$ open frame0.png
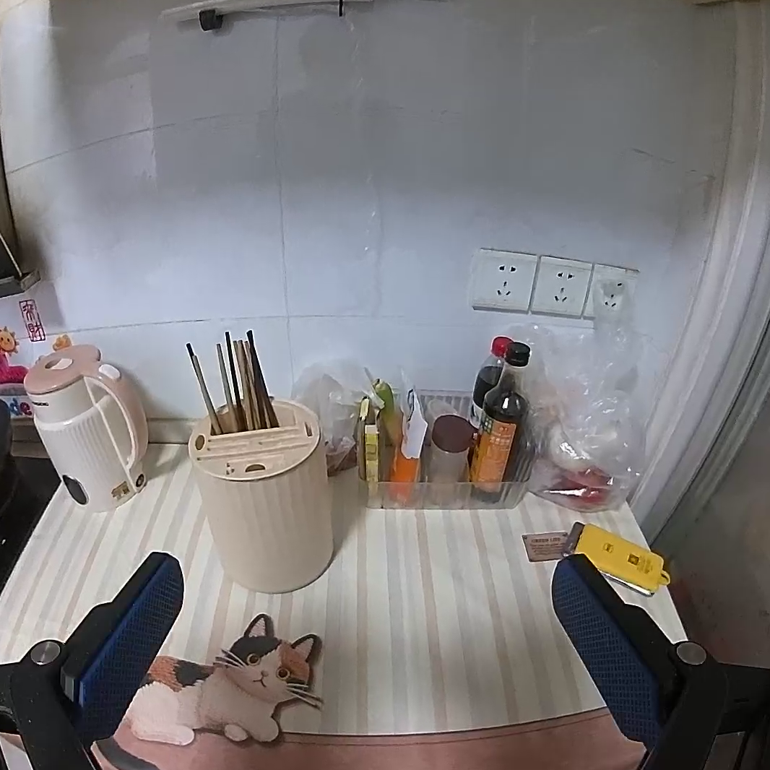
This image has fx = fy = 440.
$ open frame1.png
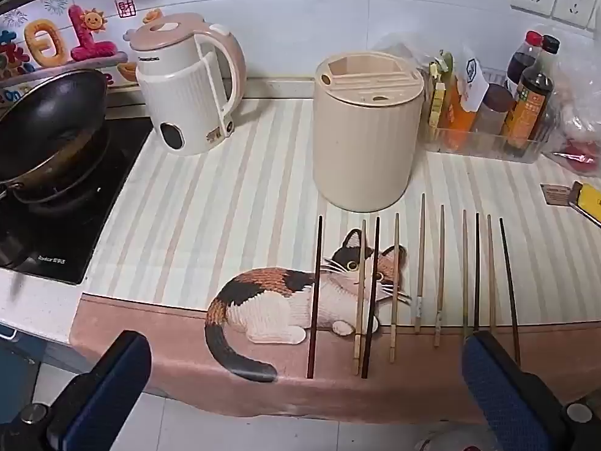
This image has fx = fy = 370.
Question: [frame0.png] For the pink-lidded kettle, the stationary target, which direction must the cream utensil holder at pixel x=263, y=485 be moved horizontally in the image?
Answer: left

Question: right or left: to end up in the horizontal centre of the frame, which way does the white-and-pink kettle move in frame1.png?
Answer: right

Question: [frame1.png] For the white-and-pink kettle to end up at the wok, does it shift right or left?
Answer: left

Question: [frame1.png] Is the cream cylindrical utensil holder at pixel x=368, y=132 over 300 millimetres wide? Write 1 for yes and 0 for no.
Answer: 0

